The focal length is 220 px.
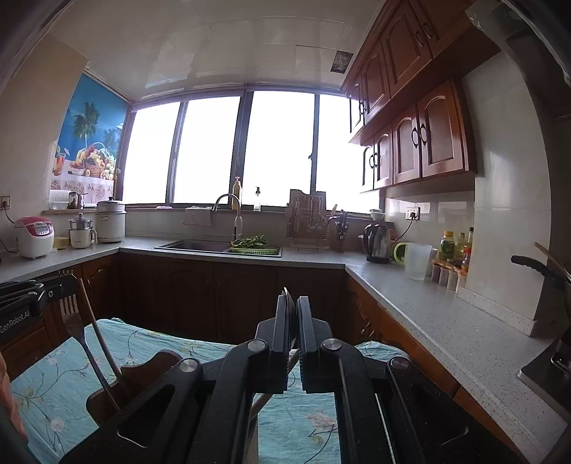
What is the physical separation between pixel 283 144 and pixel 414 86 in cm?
114.7

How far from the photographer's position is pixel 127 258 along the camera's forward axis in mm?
1044

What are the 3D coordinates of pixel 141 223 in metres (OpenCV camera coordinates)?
(-1.194, -0.168, 1.479)

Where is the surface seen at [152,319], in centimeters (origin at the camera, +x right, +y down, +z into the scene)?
(-82.8, 45.7, 108.6)

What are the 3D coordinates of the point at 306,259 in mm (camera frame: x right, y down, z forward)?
(86, 77, 1112)

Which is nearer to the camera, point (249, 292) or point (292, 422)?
point (292, 422)

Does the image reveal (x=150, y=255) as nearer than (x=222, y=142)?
Yes

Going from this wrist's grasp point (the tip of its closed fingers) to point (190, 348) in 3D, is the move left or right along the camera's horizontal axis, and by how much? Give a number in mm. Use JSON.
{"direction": "left", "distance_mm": 197}

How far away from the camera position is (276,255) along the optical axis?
113.8cm

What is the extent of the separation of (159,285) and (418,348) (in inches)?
48.03

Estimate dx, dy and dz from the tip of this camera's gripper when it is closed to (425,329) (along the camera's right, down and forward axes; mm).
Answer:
(297, 150, 261)

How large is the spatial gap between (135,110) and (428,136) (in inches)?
95.08

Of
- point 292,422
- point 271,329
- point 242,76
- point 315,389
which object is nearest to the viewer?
point 315,389

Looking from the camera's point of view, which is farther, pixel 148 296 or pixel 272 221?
pixel 272 221

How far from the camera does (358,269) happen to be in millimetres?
970

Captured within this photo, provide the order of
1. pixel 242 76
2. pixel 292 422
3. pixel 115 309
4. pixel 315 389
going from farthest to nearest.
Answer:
pixel 242 76, pixel 115 309, pixel 292 422, pixel 315 389

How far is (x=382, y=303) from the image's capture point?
1.994ft

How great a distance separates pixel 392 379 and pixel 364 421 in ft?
0.066

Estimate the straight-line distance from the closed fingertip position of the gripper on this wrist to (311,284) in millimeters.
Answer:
960

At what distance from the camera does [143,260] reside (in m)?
1.047

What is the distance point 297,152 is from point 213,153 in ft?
2.261

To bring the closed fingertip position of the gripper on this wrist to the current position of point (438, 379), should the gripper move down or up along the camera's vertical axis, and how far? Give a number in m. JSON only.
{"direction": "down", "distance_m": 0.231}

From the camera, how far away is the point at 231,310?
3.543 ft

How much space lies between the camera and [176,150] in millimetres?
1582

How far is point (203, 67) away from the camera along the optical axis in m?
1.231

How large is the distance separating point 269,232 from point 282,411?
1.306 m

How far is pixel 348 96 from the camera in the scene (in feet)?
4.783
